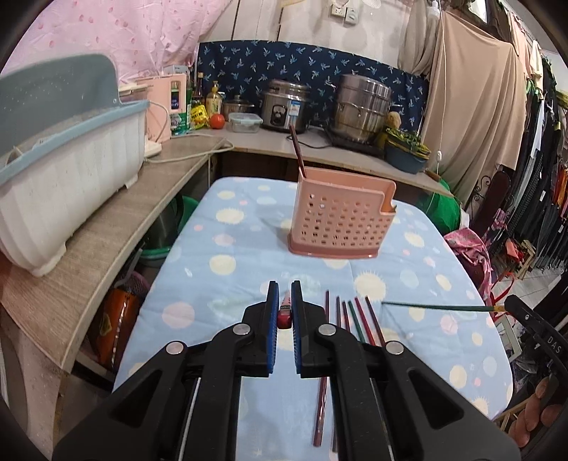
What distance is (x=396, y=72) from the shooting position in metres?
0.96

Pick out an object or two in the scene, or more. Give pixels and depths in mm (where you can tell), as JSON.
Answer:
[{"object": "rice cooker", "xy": [284, 106], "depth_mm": 903}, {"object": "red chopstick", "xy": [285, 310]}, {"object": "pink perforated utensil holder", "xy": [339, 222], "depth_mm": 356}, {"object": "steel steamer pot", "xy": [362, 106], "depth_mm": 818}, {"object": "wooden counter", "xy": [107, 227], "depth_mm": 276}, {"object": "blue spotted tablecloth", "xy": [231, 262], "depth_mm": 357}]

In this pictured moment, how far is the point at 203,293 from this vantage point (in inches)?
11.80

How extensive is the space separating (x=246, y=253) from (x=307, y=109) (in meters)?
0.89

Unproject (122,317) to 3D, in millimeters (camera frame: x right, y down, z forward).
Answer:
(-330, 179, 327)

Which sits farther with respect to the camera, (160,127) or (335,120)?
(335,120)

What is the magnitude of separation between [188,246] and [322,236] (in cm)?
24.1

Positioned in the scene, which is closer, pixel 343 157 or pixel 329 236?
pixel 329 236

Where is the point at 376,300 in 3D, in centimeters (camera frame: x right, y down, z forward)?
(15.4, 11.9, 33.0)

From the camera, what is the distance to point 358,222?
35.8 cm

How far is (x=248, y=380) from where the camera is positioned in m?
0.21

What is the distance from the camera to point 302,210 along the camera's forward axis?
348 mm

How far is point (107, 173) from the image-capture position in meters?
0.28

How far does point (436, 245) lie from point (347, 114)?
69.5 centimetres

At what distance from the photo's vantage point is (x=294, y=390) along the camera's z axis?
208 millimetres

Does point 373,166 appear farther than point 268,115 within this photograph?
No

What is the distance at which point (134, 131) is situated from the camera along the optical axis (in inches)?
12.26

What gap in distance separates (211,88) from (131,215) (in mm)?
982
